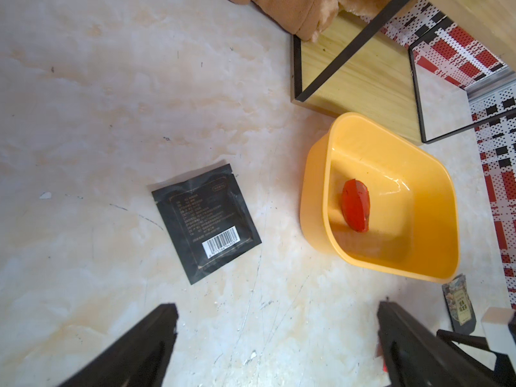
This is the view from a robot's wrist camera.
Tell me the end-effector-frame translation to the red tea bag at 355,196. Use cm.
right: 9.3, down: 3.1 and forward: 15.9
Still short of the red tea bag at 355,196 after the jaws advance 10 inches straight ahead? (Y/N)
N
